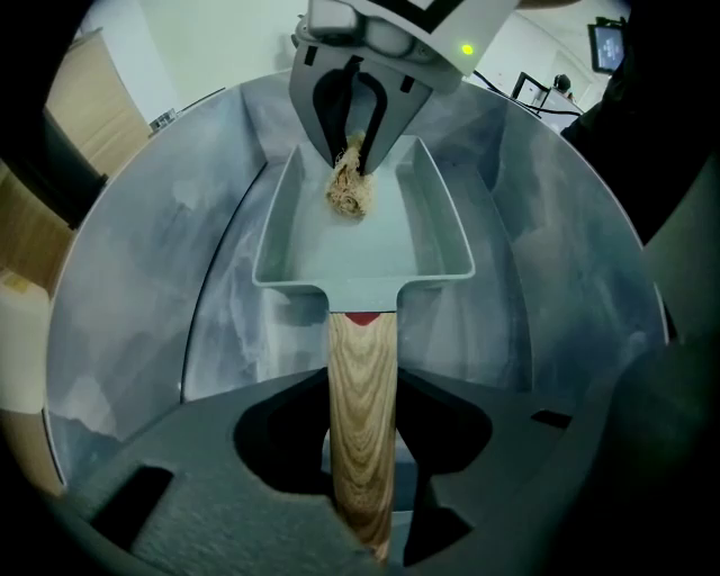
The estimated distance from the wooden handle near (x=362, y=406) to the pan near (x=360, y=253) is 5 inches.
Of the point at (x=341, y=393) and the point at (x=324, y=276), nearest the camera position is the point at (x=341, y=393).
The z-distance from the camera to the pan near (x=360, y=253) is 6 inches.
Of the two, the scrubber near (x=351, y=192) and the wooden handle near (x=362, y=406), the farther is the scrubber.
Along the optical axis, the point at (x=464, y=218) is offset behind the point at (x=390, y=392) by 4 inches.
